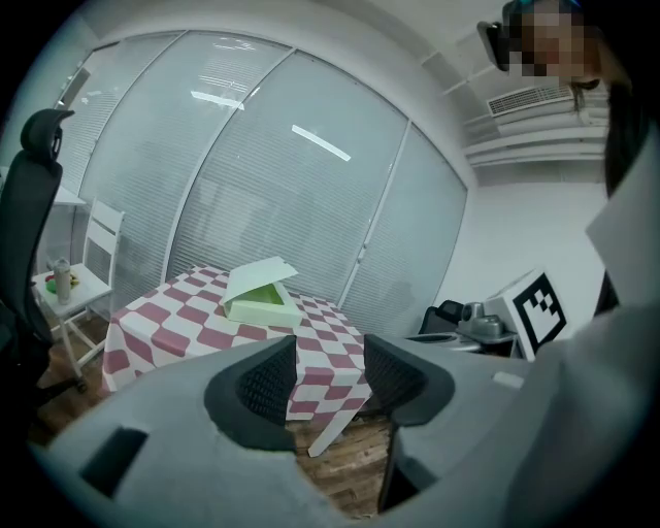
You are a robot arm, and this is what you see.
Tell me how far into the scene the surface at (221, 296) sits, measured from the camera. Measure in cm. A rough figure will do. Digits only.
50
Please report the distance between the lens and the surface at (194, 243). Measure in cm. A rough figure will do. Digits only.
70
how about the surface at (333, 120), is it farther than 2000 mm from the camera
No
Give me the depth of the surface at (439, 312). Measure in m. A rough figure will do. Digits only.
1.16
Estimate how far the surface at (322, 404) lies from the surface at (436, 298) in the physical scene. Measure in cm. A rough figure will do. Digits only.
154
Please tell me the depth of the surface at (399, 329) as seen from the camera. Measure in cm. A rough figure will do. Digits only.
130
